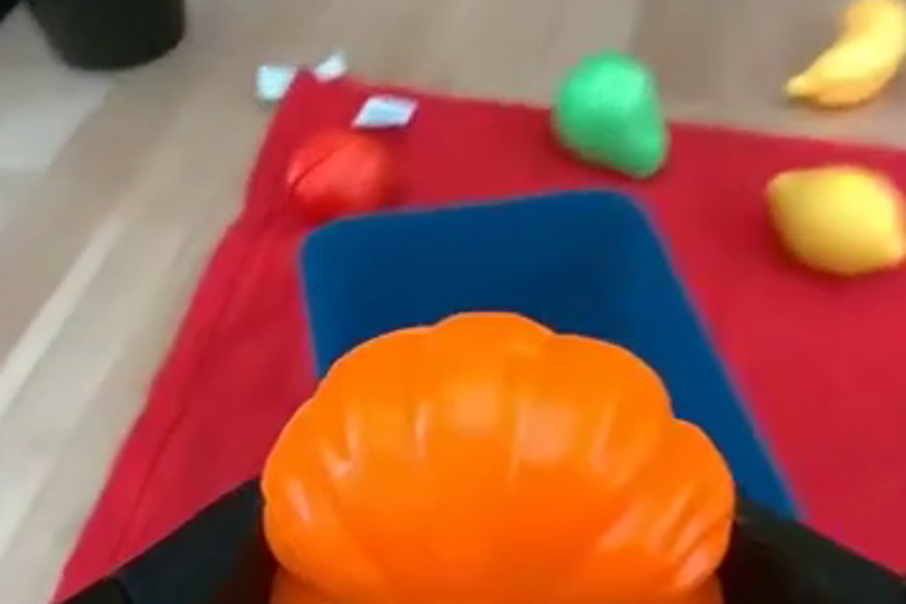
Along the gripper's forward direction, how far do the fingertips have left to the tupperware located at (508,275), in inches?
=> 8.7
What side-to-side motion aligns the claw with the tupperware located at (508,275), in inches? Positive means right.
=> +1.3
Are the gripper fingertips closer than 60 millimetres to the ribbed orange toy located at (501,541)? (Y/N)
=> Y
